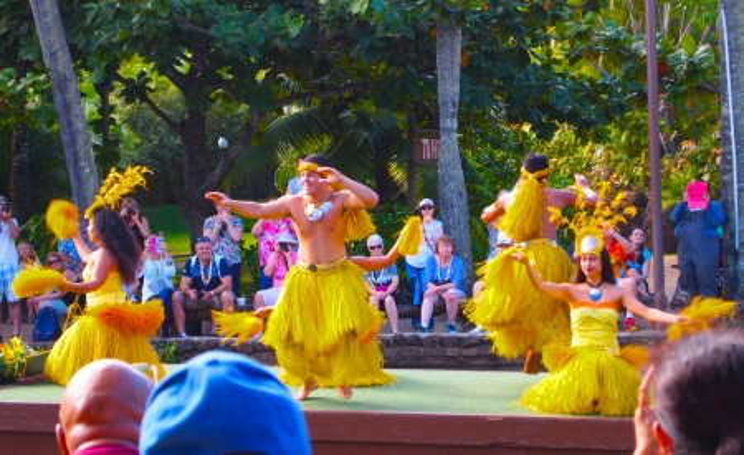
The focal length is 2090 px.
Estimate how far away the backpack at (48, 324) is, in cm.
1674.5
